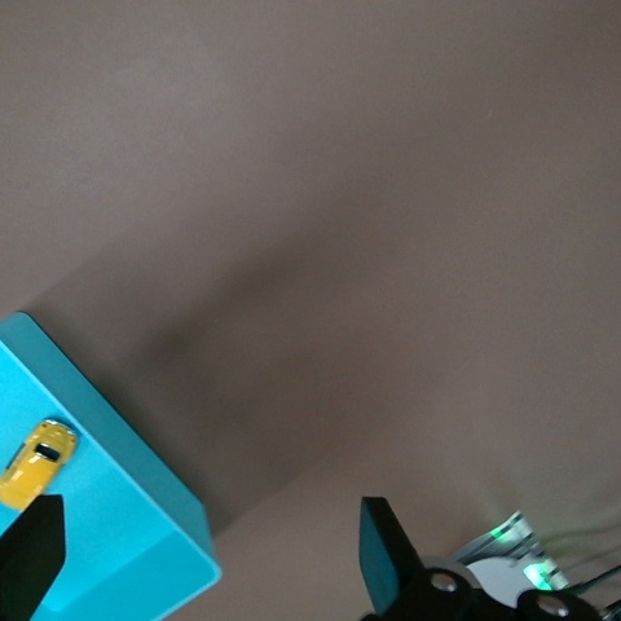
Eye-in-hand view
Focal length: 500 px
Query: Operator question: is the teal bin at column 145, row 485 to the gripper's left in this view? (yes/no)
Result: yes
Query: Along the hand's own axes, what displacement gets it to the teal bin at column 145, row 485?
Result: Go 3.2 inches left, 4.6 inches down and 11.1 inches forward.
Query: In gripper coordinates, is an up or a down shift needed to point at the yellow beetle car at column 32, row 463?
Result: It's down in the gripper's frame.
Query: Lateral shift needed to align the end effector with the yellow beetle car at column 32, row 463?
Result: It's 7.9 inches left.
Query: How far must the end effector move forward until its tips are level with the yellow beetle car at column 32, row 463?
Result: The yellow beetle car at column 32, row 463 is 12.5 inches ahead.
